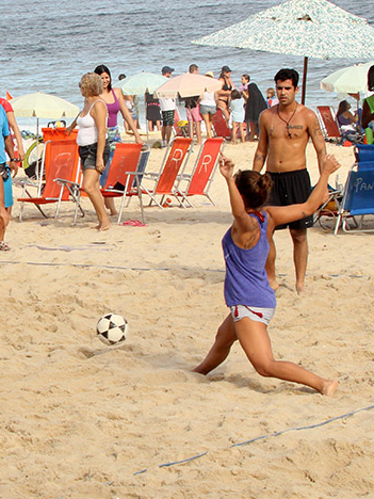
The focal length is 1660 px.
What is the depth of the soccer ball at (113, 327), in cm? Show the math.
Opposite edges: (111, 313), (111, 345)
Real size ≈ 21.3 cm
Size in pixels = 345 - 313 = 32 px
Depth = focal length * real size / size in pixels = 1660 * 21.3 / 32 = 1104.9 cm
